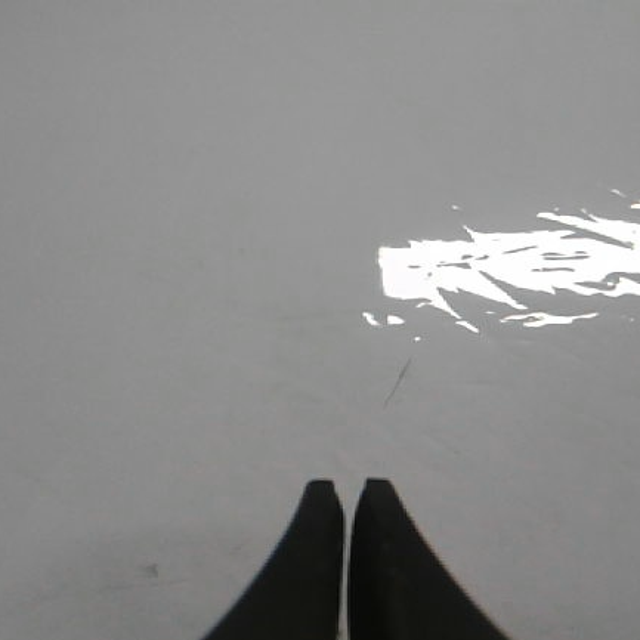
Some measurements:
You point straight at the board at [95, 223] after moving 77 mm left and 21 mm up.
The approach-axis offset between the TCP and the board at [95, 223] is 130 mm.
